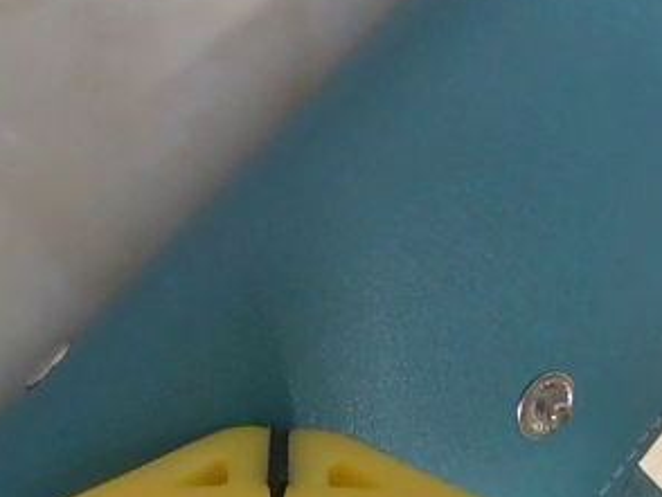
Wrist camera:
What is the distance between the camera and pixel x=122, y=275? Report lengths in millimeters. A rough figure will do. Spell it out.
One hundred five millimetres
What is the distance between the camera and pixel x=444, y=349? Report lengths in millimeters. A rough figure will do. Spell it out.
One hundred two millimetres
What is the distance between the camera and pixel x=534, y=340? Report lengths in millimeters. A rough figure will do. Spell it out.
One hundred nine millimetres
